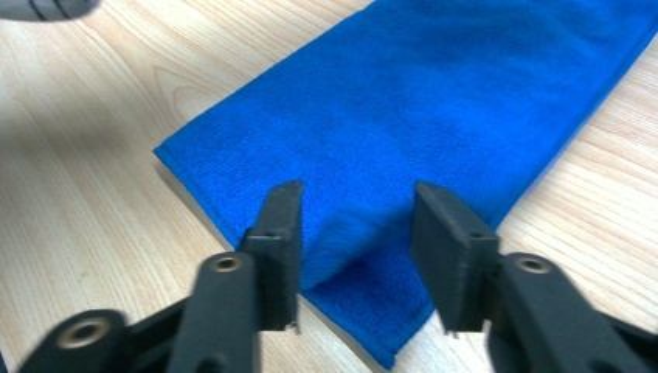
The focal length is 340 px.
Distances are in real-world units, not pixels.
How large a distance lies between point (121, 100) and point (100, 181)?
6.0cm

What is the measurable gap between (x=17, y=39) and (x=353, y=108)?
0.848ft

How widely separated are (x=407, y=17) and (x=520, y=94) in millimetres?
90

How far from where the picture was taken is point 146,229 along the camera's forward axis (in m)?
0.158

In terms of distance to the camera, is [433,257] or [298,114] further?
[298,114]

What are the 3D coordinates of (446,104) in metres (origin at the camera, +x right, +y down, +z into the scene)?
(0.062, -0.043, 0.179)

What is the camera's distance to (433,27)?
0.216 meters

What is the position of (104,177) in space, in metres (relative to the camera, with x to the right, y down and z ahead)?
(-0.117, -0.004, 0.176)

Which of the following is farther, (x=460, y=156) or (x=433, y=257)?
(x=460, y=156)

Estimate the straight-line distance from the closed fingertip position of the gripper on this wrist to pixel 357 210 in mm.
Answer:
29

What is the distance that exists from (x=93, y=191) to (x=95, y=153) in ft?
0.089

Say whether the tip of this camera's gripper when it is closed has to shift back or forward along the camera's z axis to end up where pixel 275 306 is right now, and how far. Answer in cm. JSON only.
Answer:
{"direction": "back", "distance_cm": 4.0}

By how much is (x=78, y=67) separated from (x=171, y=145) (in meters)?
0.123

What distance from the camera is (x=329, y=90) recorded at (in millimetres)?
189

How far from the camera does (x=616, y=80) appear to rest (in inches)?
7.30

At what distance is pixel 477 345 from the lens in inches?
4.84

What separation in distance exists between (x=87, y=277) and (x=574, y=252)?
21.0 cm

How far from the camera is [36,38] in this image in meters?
0.247

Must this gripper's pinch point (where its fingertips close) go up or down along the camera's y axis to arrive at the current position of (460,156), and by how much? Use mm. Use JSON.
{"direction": "up", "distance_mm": 21}

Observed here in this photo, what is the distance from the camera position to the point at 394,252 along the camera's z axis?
12.3cm

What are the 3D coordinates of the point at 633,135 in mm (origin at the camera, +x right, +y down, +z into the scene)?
(156, -26, 171)

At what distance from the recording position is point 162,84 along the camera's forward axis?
0.212 meters

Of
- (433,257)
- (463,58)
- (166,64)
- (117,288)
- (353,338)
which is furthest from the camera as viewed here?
(166,64)

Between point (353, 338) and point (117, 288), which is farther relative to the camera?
point (117, 288)

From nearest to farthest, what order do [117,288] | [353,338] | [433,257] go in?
[433,257] < [353,338] < [117,288]

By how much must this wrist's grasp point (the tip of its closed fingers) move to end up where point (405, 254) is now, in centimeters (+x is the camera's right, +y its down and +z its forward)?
(1.9, 1.8, 1.0)

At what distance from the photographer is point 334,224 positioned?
0.134 metres
